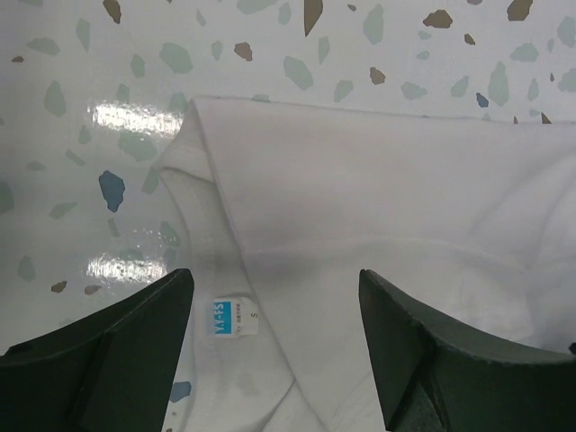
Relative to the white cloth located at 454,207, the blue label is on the left in the image.
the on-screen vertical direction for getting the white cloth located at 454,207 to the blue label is down
